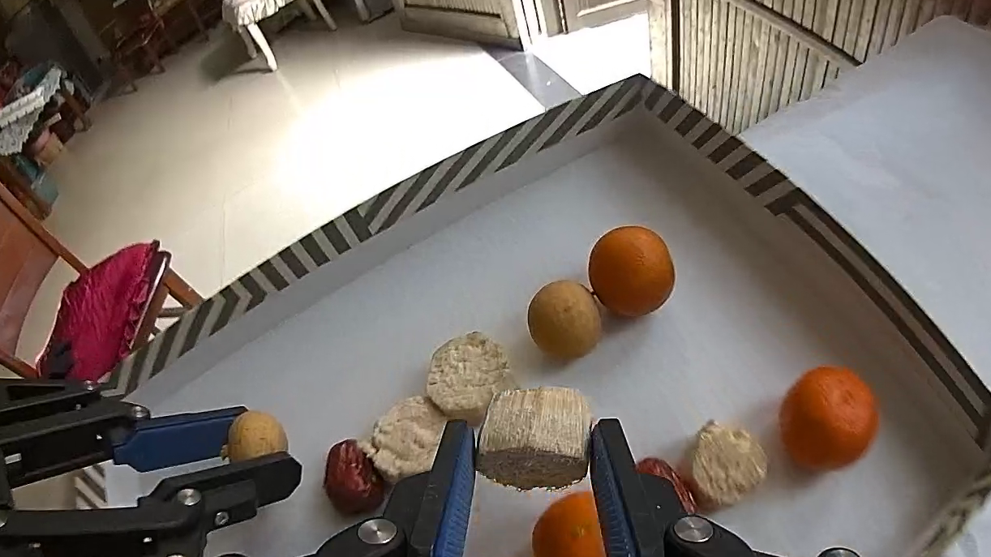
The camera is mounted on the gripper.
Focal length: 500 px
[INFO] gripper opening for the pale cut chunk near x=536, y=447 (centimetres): 2.7
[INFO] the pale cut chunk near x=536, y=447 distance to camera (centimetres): 11.0
